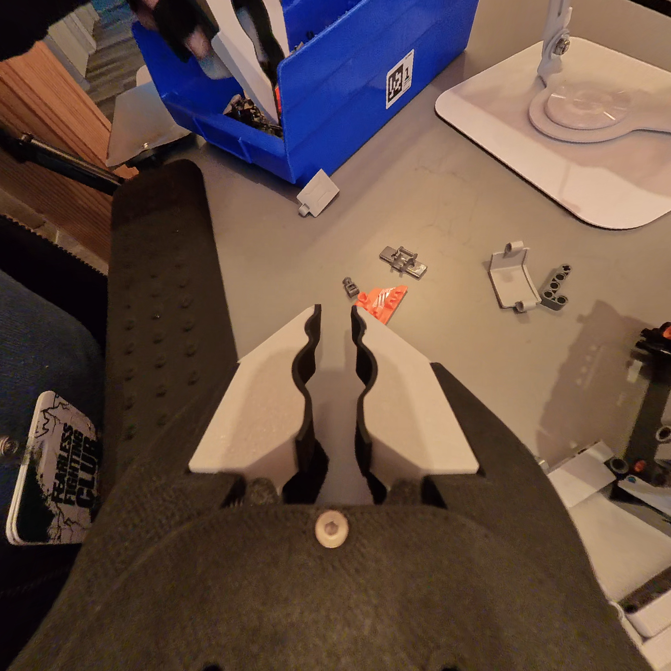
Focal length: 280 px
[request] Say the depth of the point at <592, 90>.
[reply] ~9.6 inches
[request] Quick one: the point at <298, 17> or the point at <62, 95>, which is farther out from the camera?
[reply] the point at <62, 95>
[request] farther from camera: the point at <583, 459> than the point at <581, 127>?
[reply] no
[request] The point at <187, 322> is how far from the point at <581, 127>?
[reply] ~14.0 inches
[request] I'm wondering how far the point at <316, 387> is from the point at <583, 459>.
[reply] ~6.0 inches
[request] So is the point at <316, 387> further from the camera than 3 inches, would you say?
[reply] yes
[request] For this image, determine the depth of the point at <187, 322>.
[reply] ~8.4 inches
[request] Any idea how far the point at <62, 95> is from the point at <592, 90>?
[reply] ~28.8 inches
